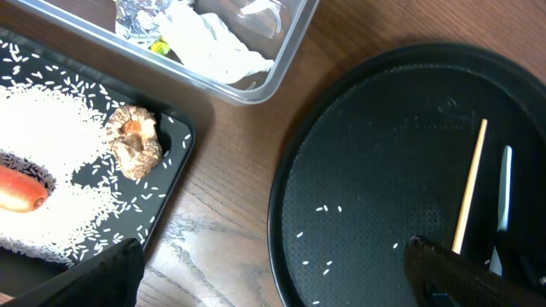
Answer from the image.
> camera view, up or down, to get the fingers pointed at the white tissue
up
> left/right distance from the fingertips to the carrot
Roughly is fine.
left 21 centimetres
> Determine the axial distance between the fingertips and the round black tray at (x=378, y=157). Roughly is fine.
18 centimetres
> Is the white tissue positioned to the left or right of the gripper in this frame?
left
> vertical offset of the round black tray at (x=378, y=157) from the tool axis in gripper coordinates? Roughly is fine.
down 6 centimetres
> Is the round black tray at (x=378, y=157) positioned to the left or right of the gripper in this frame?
right
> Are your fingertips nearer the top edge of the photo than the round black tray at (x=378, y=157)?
no
